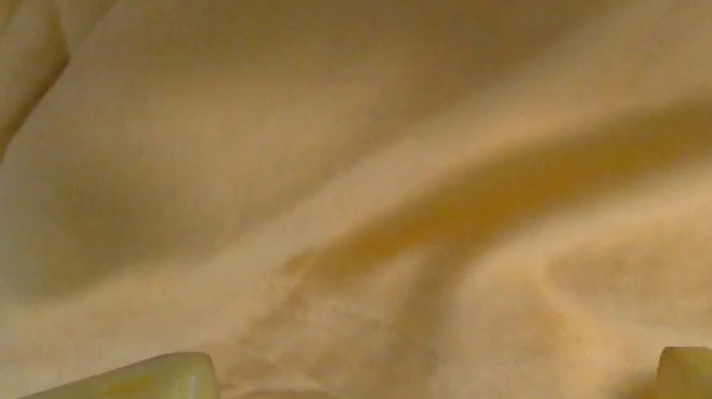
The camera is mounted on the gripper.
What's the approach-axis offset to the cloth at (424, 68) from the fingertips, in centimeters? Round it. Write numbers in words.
three centimetres
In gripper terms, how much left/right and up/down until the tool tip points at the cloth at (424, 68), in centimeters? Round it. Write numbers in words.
left: zero centimetres and up: four centimetres
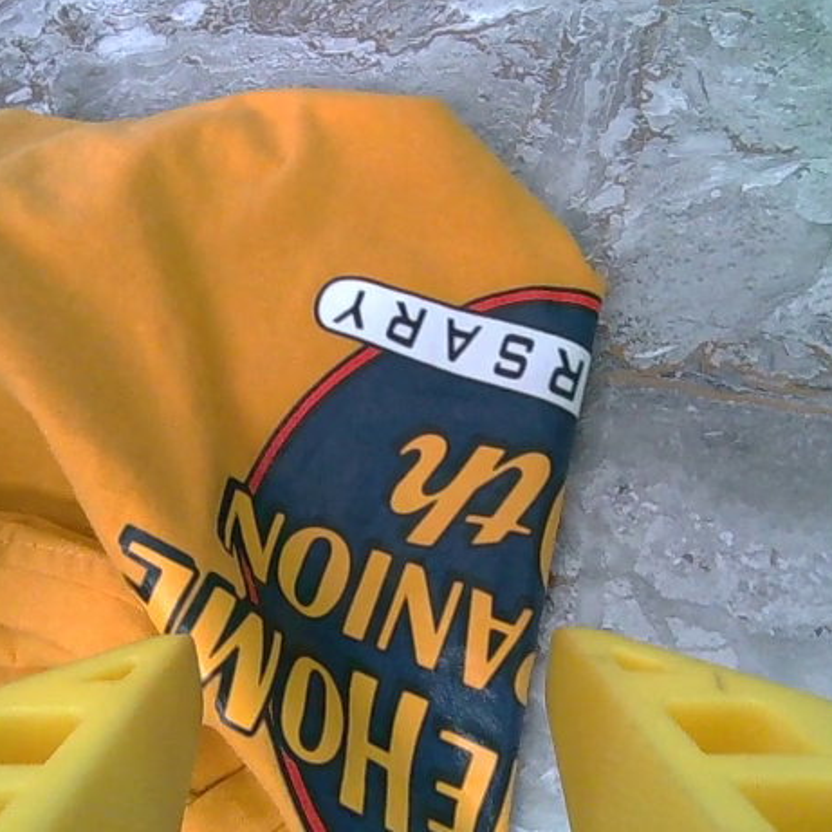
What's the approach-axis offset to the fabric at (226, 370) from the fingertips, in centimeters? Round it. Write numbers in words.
ten centimetres
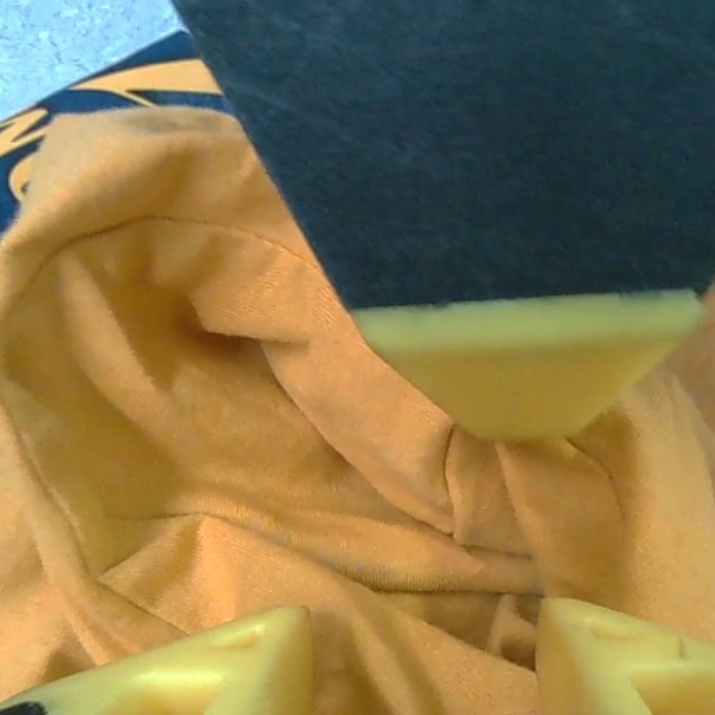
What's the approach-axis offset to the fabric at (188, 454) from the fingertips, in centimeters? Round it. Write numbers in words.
four centimetres
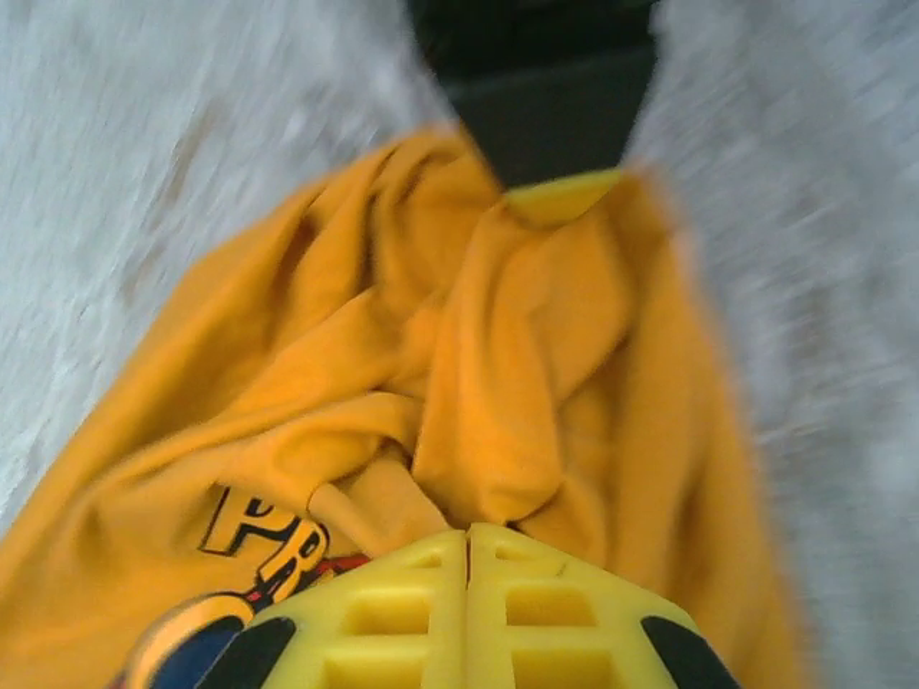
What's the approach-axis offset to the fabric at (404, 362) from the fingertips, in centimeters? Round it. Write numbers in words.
twelve centimetres
